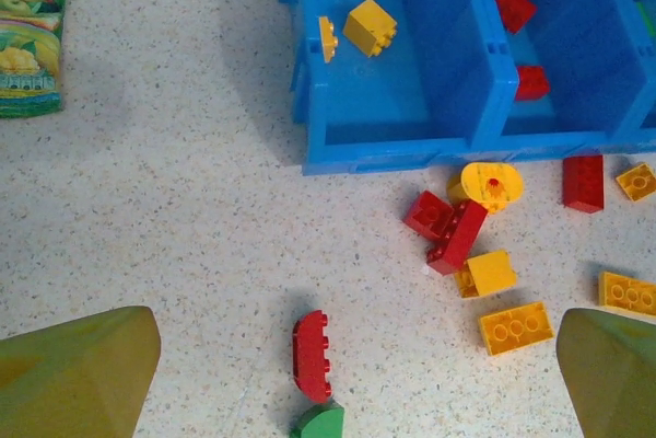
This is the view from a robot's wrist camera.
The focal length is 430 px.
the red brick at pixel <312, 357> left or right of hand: left
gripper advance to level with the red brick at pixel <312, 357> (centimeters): 14
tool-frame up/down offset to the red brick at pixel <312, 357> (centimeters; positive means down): +18
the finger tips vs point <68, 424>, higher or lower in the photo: higher
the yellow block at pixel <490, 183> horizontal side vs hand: right
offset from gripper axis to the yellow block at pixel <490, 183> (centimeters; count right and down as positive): [+12, +11]
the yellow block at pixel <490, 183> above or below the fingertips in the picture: above
